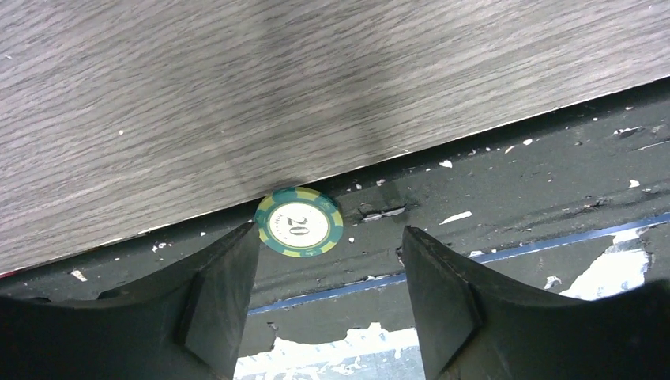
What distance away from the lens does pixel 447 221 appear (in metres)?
0.155

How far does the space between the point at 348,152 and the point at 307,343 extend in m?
0.135

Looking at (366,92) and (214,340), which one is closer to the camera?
(214,340)

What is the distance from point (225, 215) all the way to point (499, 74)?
125mm

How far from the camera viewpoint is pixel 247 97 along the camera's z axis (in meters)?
0.122

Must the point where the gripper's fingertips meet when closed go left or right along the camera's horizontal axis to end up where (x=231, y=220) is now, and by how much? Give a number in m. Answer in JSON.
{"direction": "left", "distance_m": 0.045}

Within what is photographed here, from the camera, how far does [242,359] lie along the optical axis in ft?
0.739

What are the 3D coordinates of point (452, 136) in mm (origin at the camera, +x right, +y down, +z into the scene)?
(45, -21, 130)

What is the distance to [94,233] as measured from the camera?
16.3 centimetres

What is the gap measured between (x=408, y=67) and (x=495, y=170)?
0.057 meters

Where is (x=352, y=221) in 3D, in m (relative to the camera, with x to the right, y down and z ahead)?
(0.008, 0.014, 0.156)

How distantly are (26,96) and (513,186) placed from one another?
0.191 metres

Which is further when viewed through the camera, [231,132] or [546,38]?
[231,132]

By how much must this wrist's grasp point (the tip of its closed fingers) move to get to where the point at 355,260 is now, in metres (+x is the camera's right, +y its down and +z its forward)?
(0.014, 0.016, 0.021)

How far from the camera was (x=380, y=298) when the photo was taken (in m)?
0.184

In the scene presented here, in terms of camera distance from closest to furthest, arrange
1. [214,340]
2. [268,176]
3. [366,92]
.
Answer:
[214,340]
[366,92]
[268,176]

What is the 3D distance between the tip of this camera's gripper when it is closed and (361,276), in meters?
0.042

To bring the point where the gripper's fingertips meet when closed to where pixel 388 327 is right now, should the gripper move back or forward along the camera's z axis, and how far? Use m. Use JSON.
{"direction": "forward", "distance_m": 0.050}

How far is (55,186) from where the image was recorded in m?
0.147

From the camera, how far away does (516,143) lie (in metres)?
0.131

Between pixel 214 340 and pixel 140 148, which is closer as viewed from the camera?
pixel 214 340

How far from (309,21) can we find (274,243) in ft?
0.309

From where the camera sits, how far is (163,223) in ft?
0.521

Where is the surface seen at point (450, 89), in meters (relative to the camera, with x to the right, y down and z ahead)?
(0.040, -0.035, 0.119)

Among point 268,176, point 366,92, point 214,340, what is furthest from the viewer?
point 268,176

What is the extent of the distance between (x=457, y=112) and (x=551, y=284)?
0.373 feet

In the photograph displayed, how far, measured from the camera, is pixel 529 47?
110mm
